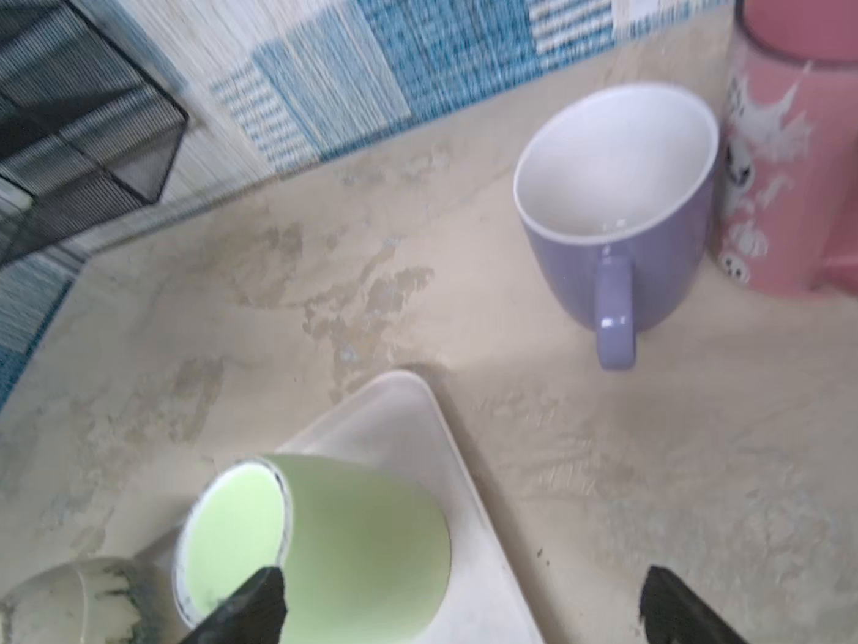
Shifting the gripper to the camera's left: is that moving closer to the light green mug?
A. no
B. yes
B. yes
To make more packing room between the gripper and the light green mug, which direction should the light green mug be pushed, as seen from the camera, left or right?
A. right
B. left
B. left
